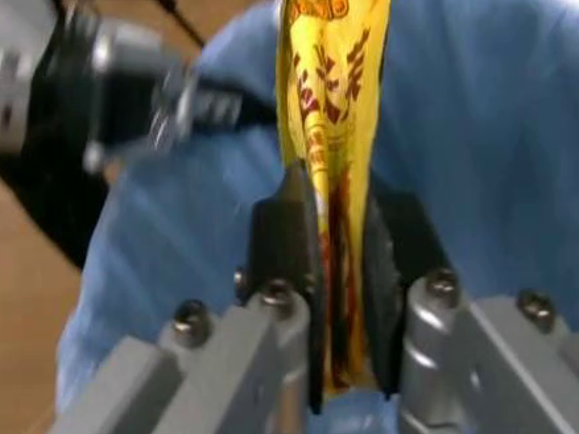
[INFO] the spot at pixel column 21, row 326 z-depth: 128.1 cm.
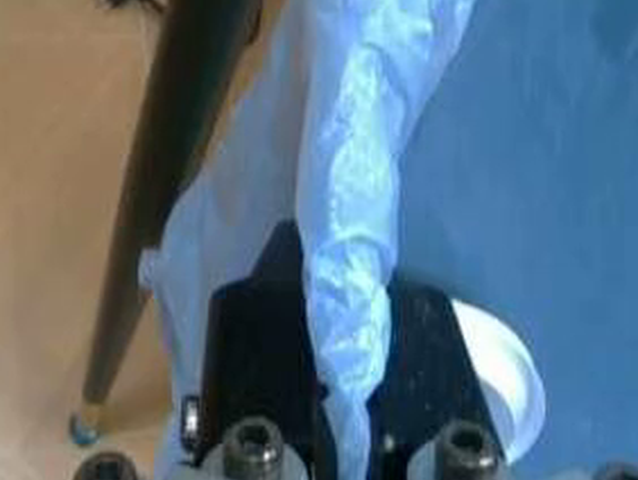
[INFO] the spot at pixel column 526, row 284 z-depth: 23.7 cm.
